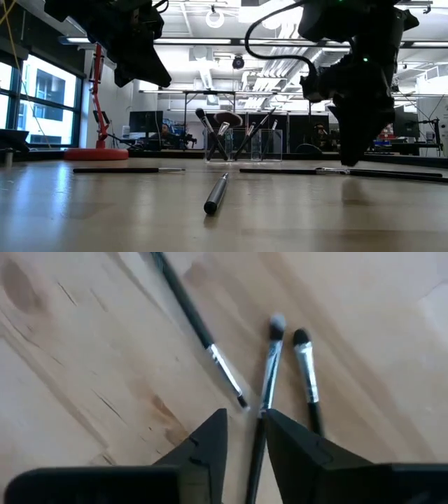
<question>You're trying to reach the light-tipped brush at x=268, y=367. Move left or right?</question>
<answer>right</answer>
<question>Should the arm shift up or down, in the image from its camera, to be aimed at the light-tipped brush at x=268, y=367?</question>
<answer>up</answer>
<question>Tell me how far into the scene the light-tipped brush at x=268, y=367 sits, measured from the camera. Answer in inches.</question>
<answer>4.7 inches</answer>
